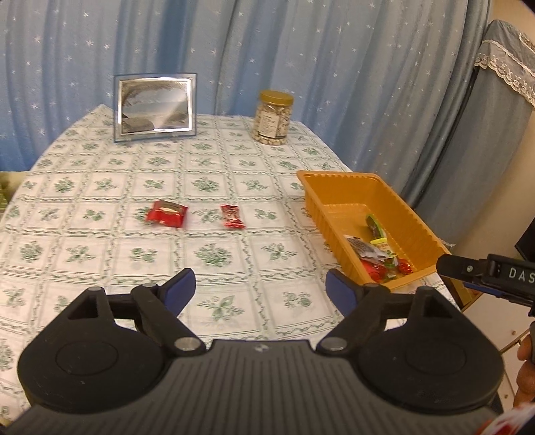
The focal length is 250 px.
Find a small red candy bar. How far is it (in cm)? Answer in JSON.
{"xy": [168, 213], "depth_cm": 36.7}
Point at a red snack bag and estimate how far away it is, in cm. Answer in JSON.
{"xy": [231, 212], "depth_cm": 41.2}
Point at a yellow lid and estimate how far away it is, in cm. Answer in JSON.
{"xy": [272, 97], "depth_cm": 61.8}
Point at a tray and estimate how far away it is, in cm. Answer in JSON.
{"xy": [338, 200], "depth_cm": 50.9}
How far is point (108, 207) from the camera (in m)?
0.378
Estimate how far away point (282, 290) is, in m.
0.326
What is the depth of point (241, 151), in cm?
61.6
